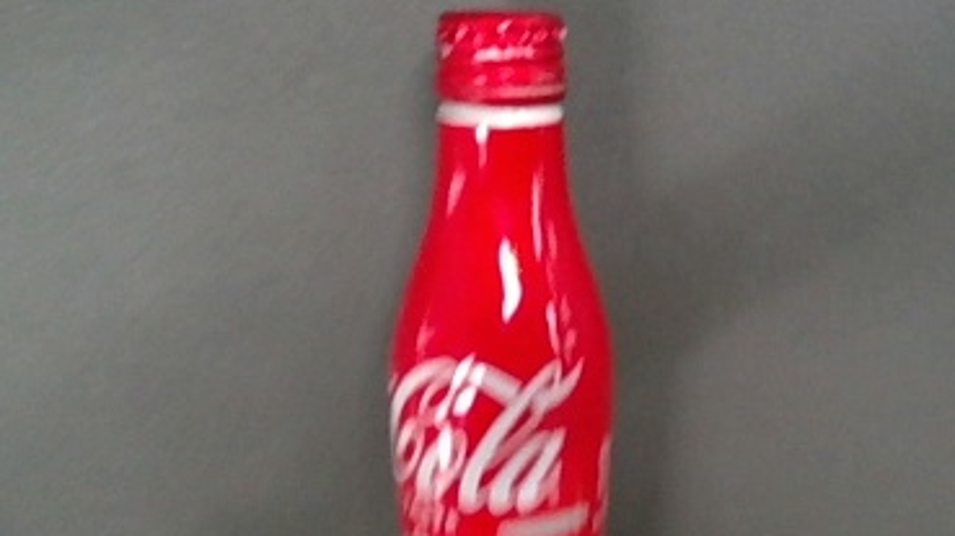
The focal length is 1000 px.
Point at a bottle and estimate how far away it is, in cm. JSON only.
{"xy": [498, 387], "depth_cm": 20.1}
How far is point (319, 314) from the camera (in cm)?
24.6
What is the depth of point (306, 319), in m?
0.25
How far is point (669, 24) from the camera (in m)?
0.23
